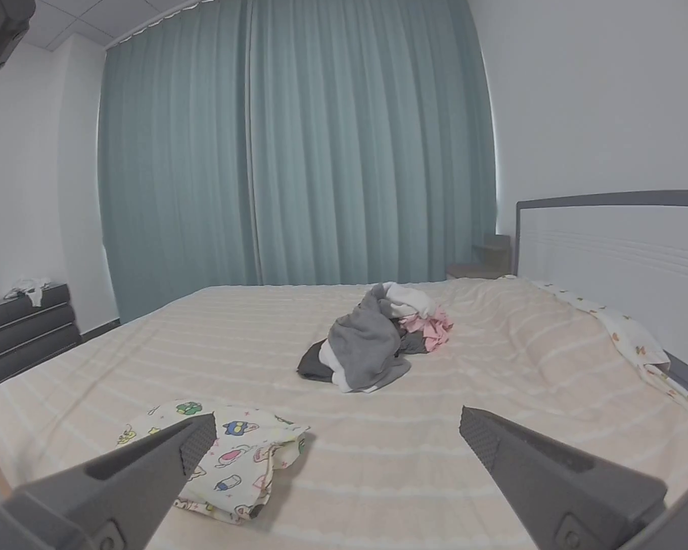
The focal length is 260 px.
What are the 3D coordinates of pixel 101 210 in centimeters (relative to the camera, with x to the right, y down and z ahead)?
(-229.0, -63.6, 186.5)

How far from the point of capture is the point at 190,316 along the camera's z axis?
1.067 metres

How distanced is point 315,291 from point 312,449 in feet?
3.481

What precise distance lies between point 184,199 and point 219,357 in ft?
5.453

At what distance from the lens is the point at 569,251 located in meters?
0.890

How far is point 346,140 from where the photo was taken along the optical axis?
1.630 meters

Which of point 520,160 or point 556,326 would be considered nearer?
point 556,326

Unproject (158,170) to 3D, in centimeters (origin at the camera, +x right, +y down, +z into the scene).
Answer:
(-151.6, -87.8, 178.1)

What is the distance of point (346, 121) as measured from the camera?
5.266 feet

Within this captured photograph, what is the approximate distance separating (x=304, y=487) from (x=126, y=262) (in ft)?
8.544

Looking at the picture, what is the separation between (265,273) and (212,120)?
4.082 ft

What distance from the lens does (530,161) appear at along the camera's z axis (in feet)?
3.851

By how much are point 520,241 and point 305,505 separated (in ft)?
5.122

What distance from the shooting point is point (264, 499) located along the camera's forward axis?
9.78 inches

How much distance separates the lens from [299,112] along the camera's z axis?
1.615 metres

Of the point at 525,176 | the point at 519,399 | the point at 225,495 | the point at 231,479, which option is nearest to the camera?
the point at 225,495

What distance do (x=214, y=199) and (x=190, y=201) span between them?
0.231m

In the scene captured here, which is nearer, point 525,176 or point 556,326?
point 556,326

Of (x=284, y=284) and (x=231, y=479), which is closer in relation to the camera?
(x=231, y=479)

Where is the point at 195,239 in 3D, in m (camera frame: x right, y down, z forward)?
(-1.167, -0.290, 1.874)

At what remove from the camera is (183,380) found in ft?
1.870

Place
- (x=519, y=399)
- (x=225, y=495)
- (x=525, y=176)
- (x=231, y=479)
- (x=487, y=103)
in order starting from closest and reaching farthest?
(x=225, y=495) → (x=231, y=479) → (x=519, y=399) → (x=525, y=176) → (x=487, y=103)

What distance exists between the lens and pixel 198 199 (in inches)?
71.07
